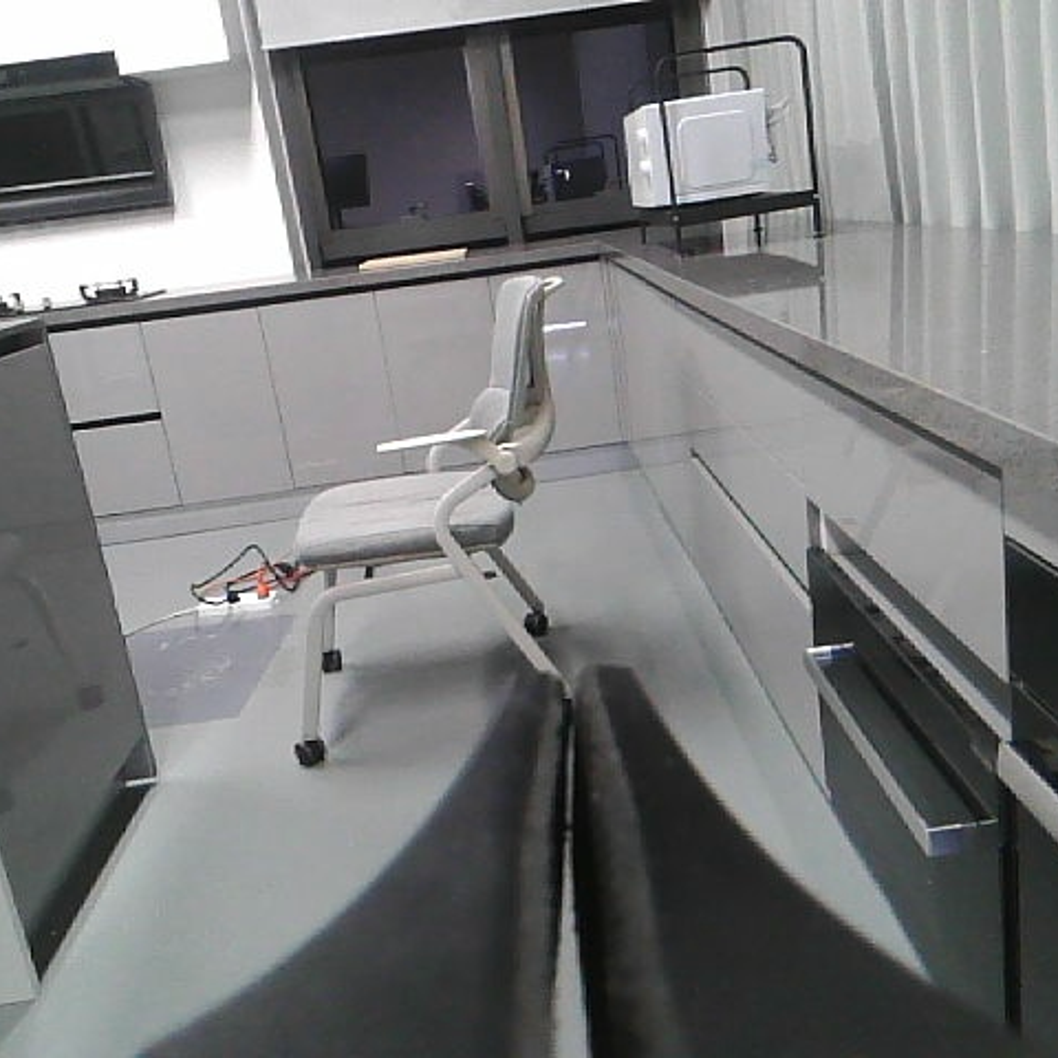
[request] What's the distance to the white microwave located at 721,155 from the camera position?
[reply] Around 269.5 cm
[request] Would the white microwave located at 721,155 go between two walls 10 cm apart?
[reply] Nope
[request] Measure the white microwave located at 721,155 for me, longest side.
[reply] Around 37.6 cm
